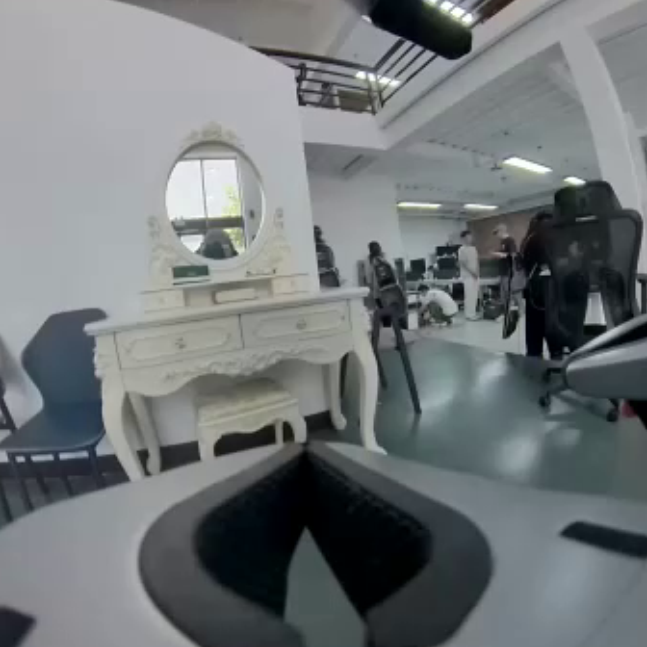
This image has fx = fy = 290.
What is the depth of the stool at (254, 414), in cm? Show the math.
Actual span ≈ 33.7 cm
Edges: (196, 426), (298, 406)
Span in the image = √((298 - 196)² + (426 - 406)²) = 104 px
Depth = focal length · actual span / span in the image = 290 · 33.7 / 104 = 94.0 cm
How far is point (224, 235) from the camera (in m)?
1.19
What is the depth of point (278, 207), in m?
1.24
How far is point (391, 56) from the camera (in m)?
2.51
